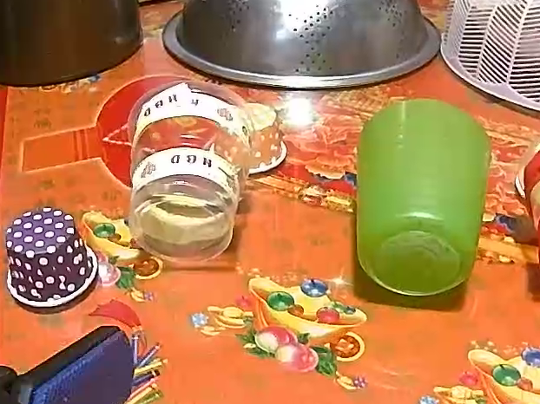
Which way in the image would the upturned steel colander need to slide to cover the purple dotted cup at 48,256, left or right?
left
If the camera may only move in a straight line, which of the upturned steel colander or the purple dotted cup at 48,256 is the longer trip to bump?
the upturned steel colander
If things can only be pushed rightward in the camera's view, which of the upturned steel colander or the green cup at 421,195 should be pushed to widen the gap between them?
the green cup
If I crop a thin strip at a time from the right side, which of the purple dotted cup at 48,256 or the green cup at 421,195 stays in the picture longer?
the purple dotted cup
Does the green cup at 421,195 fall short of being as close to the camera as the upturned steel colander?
no
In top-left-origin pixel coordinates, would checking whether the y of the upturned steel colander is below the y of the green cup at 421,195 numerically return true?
yes
